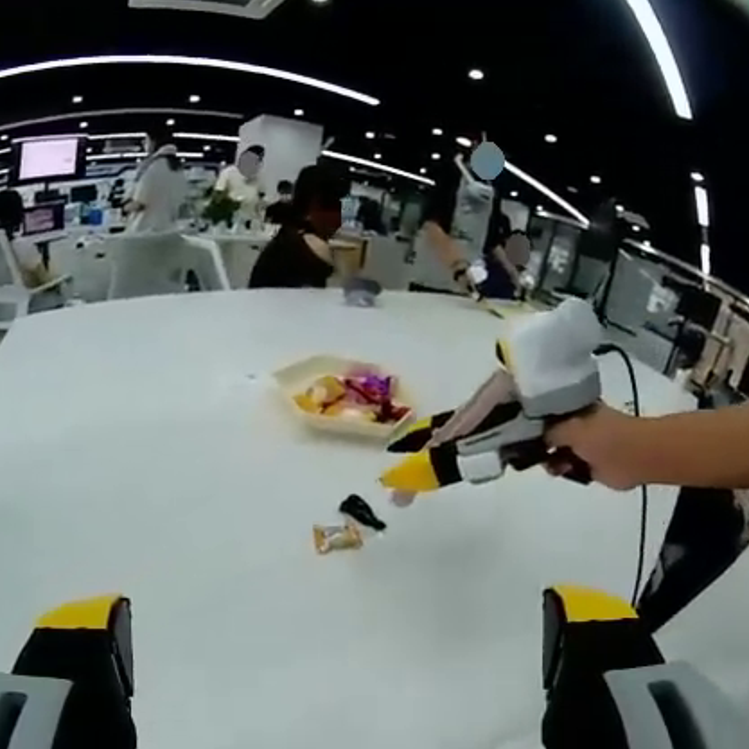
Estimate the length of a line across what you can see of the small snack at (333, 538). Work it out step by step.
True size ≈ 4.2 cm
Opposite edges: (315, 540), (361, 537)
Apparent size = √((361 - 315)² + (540 - 537)²) = 46 px
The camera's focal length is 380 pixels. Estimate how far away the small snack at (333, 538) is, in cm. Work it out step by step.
Depth = focal length × true size / apparent size = 380 × 4.2 / 46 = 34.7 cm
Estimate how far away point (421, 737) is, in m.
0.18
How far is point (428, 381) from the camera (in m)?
0.69
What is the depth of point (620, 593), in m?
0.29
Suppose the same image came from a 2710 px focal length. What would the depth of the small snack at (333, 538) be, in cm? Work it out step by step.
Depth = focal length × true size / apparent size = 2710 × 4.2 / 46 = 247.4 cm
